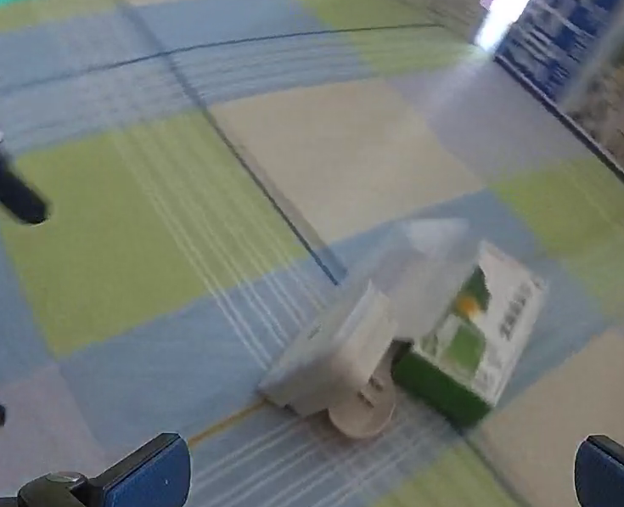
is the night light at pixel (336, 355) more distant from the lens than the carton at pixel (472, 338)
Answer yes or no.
no
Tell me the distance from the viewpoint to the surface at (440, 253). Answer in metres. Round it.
approx. 0.36 metres
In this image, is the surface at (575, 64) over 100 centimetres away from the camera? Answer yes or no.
no
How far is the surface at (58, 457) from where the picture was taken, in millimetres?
approx. 244 millimetres
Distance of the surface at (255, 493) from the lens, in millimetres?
approx. 262 millimetres
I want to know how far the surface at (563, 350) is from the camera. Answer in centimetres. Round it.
approx. 38 centimetres
